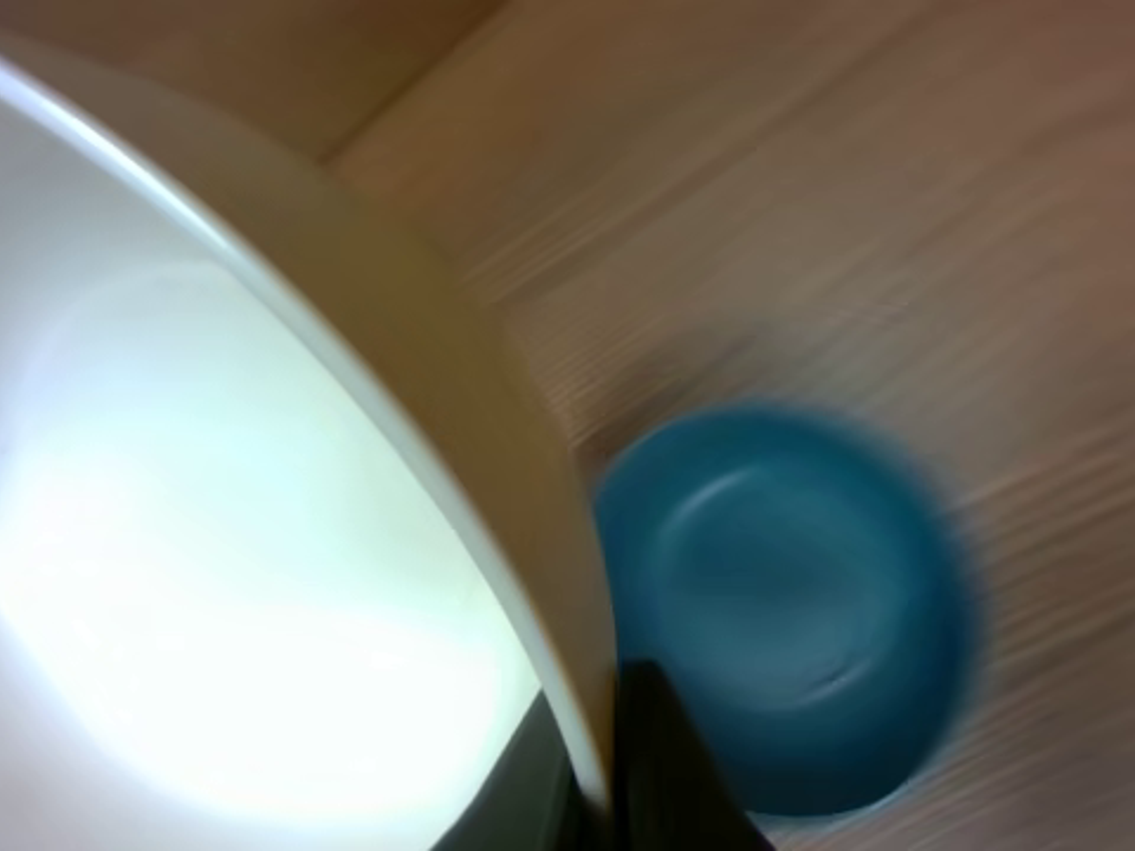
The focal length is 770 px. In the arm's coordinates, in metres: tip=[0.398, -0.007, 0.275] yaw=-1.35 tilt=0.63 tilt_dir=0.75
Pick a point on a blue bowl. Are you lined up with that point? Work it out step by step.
Blue bowl: pixel (790, 592)
Spot straight below the gripper: (808, 556)
Offset right in the image ≈ -0.008 m
Offset up in the image ≈ -0.017 m
Image right, in the arm's axes = (cos(yaw), sin(yaw)) = (cos(-1.35), sin(-1.35)) = (0.219, -0.976)
Image up, in the arm's axes = (-sin(yaw), cos(yaw)) = (0.976, 0.219)
Move = offset right * image right + offset up * image up = -0.008 * (0.219, -0.976) + (-0.017) * (0.976, 0.219) = (-0.018, 0.004) m
New position = tip + move = (0.398, -0.007) + (-0.018, 0.004) = (0.380, -0.003) m
Distance to move = sqrt((-0.018)^2 + 0.004^2) = 0.018 m
Lined up (within 0.02 m)? 0.018 < 0.02, so yes
